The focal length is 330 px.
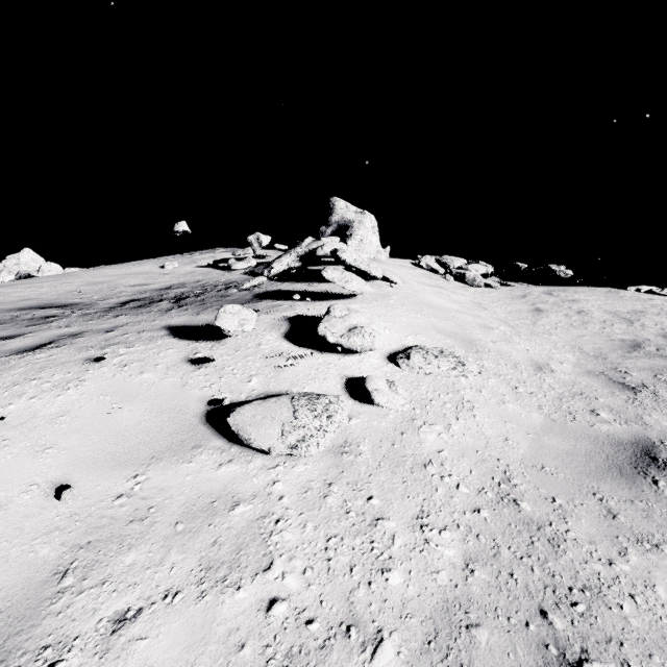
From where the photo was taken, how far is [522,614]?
5.65ft

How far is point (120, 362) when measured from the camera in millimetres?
3795

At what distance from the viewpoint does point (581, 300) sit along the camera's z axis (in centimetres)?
1112

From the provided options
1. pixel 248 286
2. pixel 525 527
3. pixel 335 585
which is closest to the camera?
pixel 335 585

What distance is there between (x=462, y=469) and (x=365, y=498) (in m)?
0.95

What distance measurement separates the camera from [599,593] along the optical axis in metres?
1.82

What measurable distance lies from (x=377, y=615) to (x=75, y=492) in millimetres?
2025

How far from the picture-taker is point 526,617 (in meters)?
1.71

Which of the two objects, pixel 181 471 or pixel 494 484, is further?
pixel 494 484

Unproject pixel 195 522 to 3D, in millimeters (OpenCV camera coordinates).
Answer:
(-883, 1210, 2133)

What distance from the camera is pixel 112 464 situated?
256 cm

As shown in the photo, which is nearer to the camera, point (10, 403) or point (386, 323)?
point (10, 403)

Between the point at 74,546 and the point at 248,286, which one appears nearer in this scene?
the point at 74,546

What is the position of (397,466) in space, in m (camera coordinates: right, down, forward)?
(0.54, 1.12, 2.81)

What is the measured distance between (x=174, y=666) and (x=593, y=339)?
929cm

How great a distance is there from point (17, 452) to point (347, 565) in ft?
8.68

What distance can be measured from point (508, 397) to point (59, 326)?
671 cm

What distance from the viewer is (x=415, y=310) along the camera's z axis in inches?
247

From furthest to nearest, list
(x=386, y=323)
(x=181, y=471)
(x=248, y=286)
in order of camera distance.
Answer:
(x=248, y=286), (x=386, y=323), (x=181, y=471)

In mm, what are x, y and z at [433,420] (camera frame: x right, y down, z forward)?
(1010, 883, 3385)

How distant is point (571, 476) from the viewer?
282 cm

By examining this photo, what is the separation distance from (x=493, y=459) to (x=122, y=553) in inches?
112

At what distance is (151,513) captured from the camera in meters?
2.17
